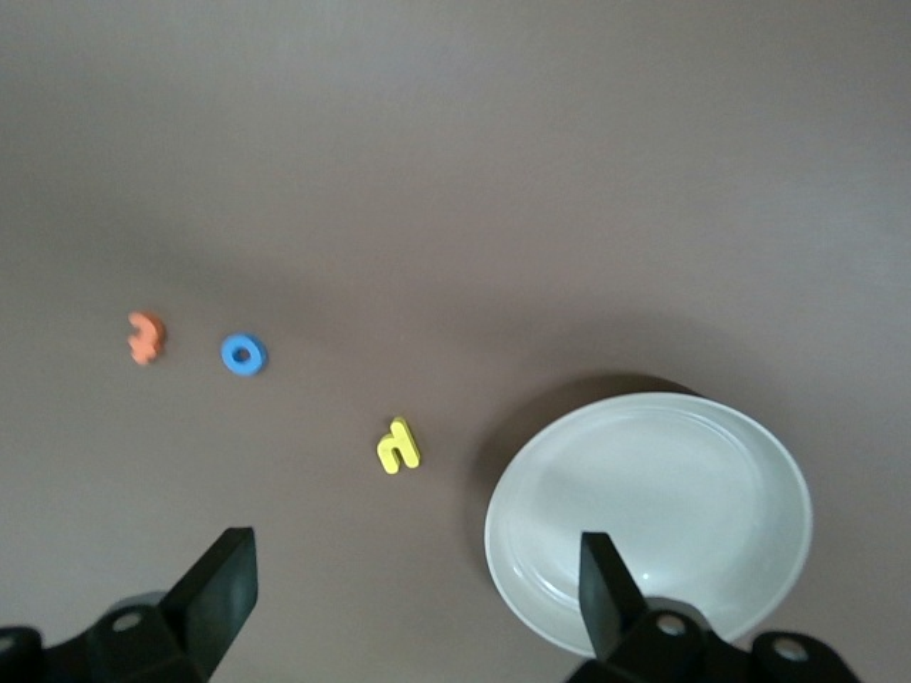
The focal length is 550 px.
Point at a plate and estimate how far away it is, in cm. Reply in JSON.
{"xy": [698, 494], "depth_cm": 35.2}
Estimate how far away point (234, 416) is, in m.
0.358
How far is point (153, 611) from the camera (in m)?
0.109
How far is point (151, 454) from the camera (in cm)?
37.0
